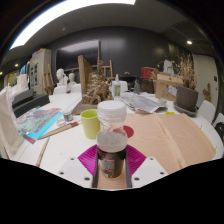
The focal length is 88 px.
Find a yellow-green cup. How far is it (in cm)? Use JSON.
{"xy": [91, 123], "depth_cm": 29.9}
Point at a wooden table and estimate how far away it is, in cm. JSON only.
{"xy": [165, 135], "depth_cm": 32.4}
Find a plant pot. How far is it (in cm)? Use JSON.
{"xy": [186, 98], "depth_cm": 46.2}
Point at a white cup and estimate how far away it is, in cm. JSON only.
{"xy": [67, 114], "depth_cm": 43.2}
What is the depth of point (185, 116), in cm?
45.0
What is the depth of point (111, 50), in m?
2.05
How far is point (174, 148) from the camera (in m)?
0.24
